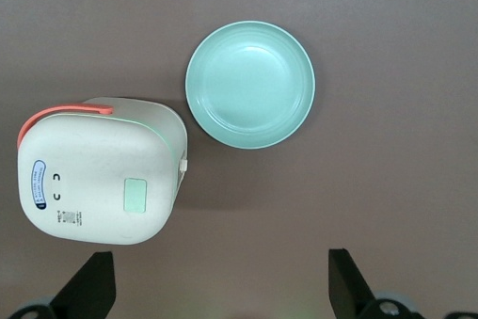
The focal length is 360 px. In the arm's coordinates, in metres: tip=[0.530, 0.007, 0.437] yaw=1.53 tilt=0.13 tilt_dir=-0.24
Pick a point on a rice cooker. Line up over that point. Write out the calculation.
Rice cooker: pixel (98, 178)
Spot straight below the gripper: (249, 86)
Gap right in the picture: about -0.176 m
Gap up in the picture: about -0.077 m
Picture right, in the arm's axes = (cos(yaw), sin(yaw)) = (cos(1.53), sin(1.53)) = (0.041, 0.999)
Picture up, in the arm's axes = (-sin(yaw), cos(yaw)) = (-0.999, 0.041)
Move = gap right * picture right + gap up * picture up = -0.176 * (0.041, 0.999) + (-0.077) * (-0.999, 0.041) = (0.070, -0.179) m
Target = tip + move = (0.530, 0.007) + (0.070, -0.179) = (0.600, -0.172) m
Distance to move = sqrt(0.070^2 + (-0.179)^2) = 0.192 m
Lined up to begin with (within 0.02 m)? 0.192 >= 0.02, so no
